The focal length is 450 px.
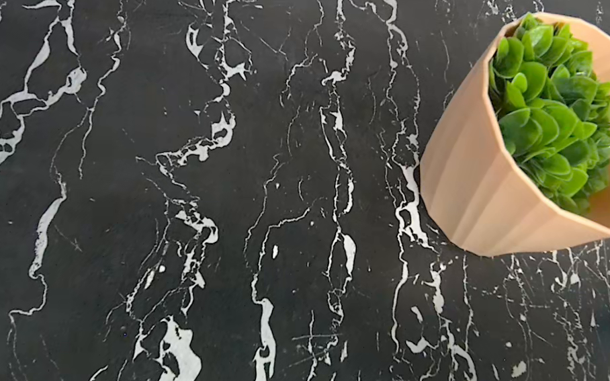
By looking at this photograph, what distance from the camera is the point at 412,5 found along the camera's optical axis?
1.359 feet

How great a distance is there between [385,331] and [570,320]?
155mm

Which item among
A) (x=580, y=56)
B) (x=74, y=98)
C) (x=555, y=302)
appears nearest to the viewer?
(x=580, y=56)

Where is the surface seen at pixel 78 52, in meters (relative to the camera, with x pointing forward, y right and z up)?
(0.330, -0.158, 0.091)

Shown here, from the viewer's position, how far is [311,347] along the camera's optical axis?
0.965 ft

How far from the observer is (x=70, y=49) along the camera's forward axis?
1.081ft

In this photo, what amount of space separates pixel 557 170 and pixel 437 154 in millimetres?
83

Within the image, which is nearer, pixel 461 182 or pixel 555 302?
pixel 461 182

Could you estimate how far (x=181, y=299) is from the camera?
11.34 inches

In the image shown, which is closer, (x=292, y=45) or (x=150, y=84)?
(x=150, y=84)

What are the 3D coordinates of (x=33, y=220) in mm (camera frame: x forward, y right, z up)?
(287, -164, -17)

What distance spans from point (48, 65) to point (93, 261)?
0.134 m

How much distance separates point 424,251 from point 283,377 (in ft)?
0.431

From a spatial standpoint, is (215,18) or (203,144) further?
(215,18)

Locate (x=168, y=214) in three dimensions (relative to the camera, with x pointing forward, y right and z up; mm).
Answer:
(304, -89, -15)

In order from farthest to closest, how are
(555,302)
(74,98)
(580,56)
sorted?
(555,302)
(74,98)
(580,56)

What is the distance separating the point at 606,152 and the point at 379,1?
23.2 centimetres

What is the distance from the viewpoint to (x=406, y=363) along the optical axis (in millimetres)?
302

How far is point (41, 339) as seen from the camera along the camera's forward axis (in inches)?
10.50

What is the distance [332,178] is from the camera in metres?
0.338

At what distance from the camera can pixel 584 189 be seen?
10.24 inches

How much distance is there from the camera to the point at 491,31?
0.426 metres

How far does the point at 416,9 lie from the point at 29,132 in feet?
1.066
